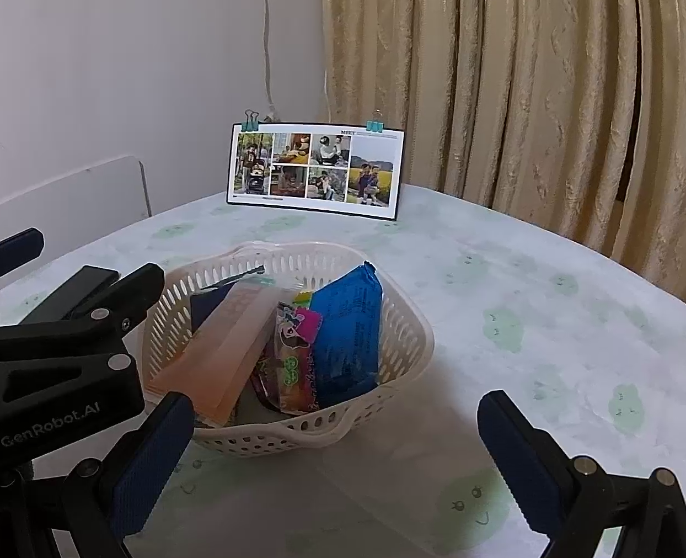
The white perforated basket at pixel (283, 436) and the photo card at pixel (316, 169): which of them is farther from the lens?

the photo card

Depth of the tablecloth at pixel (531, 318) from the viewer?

about 32 centimeters

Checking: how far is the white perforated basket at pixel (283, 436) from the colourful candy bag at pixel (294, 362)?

about 4 centimeters

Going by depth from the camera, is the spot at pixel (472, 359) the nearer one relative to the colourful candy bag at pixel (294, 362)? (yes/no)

no

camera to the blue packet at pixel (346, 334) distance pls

about 18 centimeters

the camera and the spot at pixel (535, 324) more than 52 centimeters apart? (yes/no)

no

